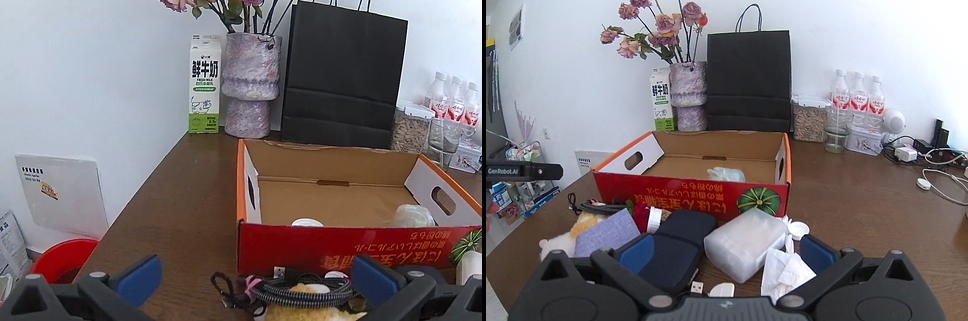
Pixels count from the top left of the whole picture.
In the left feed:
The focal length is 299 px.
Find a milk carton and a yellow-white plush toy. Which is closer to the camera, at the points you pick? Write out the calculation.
Milk carton: at (204, 86), depth ≈ 65.1 cm
Yellow-white plush toy: at (308, 315), depth ≈ 20.7 cm
Compare the depths: 20.7 < 65.1
Closer: yellow-white plush toy
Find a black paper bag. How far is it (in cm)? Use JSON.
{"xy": [344, 76], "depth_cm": 60.6}
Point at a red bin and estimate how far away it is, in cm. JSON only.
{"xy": [60, 260], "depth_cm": 91.2}
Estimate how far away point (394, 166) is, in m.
0.500
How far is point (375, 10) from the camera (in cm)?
61.5
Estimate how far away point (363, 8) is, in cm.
61.4
